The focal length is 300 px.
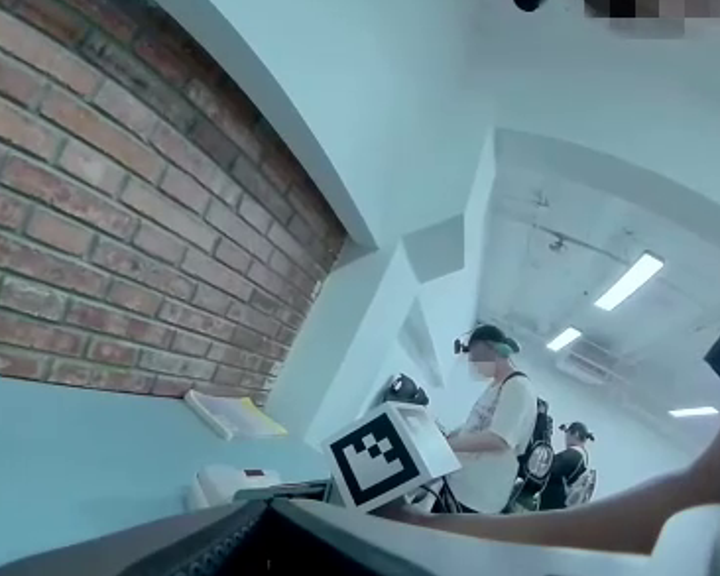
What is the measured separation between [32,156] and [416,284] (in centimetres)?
130.9

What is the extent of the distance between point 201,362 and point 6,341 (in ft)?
1.479

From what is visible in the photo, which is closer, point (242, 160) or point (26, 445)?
point (26, 445)

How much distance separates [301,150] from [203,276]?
14.59 inches

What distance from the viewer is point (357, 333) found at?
976 mm

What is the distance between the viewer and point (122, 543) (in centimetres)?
4.2

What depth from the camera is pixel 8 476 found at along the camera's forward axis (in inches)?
5.03

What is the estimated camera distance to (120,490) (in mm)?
237

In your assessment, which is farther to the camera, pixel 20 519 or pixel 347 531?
pixel 20 519

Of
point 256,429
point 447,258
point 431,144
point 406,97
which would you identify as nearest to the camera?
point 256,429

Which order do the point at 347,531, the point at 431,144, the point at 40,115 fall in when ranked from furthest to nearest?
the point at 431,144, the point at 40,115, the point at 347,531

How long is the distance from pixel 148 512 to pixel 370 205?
35.46 inches

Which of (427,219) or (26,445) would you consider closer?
(26,445)

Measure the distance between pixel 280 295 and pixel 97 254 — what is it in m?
0.542

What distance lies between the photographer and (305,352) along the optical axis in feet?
3.243

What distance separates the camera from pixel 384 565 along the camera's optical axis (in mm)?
55

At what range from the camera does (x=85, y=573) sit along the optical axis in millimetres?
27

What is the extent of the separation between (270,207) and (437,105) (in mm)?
881

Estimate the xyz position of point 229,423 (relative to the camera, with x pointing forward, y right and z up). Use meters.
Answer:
(0.598, -0.295, -0.316)

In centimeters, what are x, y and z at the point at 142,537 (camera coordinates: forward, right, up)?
(4.7, -5.4, -6.7)

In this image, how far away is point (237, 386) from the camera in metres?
0.801

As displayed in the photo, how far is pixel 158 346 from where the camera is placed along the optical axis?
53.4cm

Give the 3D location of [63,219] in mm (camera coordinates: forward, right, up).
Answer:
(324, -444, 139)
